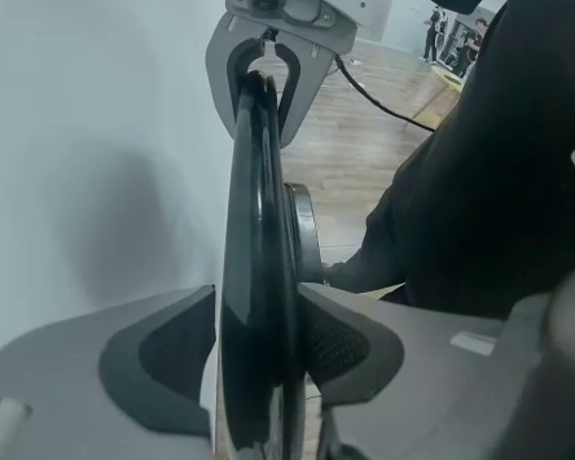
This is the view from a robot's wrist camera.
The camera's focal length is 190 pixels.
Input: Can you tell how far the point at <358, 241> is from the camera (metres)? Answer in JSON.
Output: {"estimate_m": 1.167}
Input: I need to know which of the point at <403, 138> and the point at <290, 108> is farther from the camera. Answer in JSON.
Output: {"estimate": "point at <403, 138>"}
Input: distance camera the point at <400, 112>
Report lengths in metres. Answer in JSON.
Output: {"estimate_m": 1.935}
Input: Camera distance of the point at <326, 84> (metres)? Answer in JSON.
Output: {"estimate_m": 1.989}
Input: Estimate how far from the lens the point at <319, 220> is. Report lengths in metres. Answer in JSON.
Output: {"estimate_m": 1.184}
